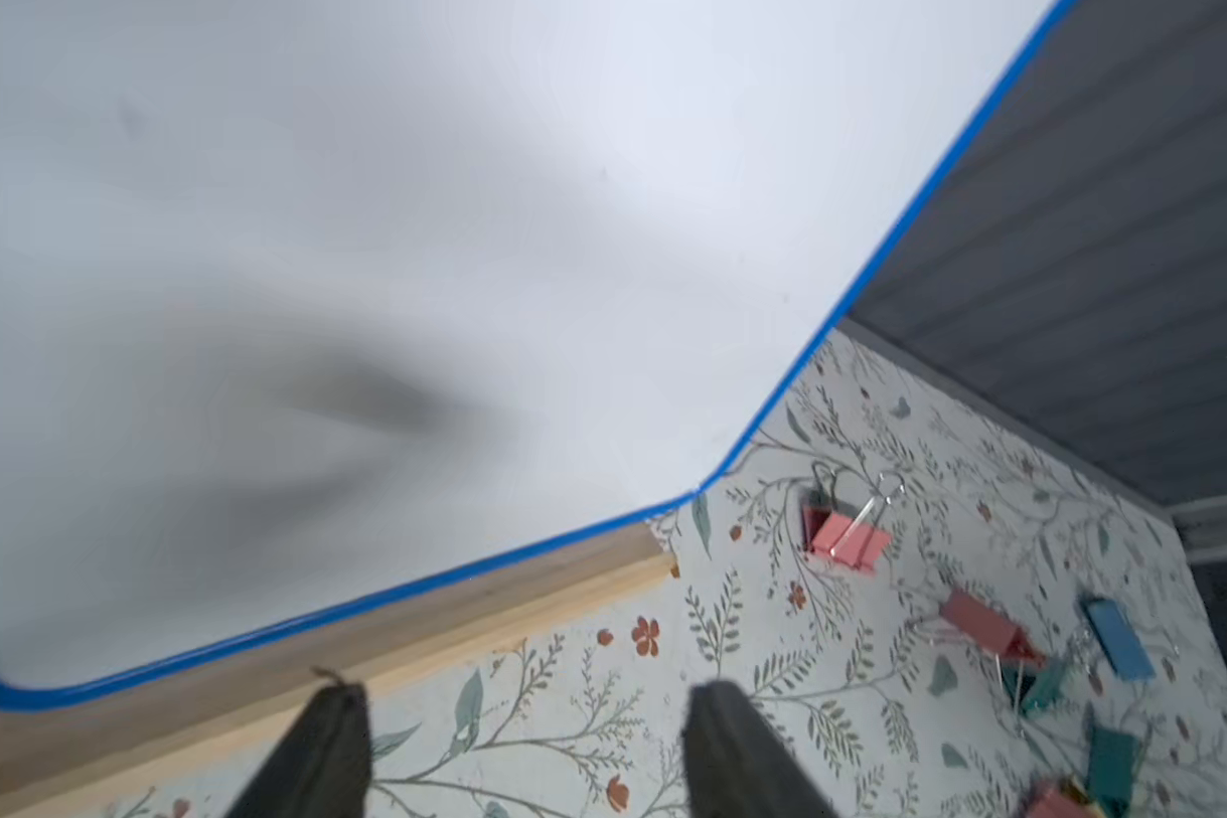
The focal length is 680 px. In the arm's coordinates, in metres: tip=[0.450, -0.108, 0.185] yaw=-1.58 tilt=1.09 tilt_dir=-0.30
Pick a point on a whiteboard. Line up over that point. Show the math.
Whiteboard: pixel (394, 94)
Where the gripper would land: (267, 752)
Error right in the picture ≈ -0.037 m (measured parallel to the ground, though from here the point appears right of the landing spot)
Error up in the picture ≈ 0.064 m
Picture right, in the arm's axes = (cos(yaw), sin(yaw)) = (cos(-1.58), sin(-1.58)) = (-0.009, -1.000)
Picture up, in the arm's axes = (-sin(yaw), cos(yaw)) = (1.000, -0.009)
Move = error right × picture right + error up × picture up = -0.037 × (-0.009, -1.000) + 0.064 × (1.000, -0.009) = (0.064, 0.036) m
Target = tip + move = (0.450, -0.108) + (0.064, 0.036) = (0.514, -0.072) m
Length of the move = √(0.064² + 0.036²) = 0.073 m
Lined up before the move (within 0.02 m)? 0.073 ≥ 0.02, so no
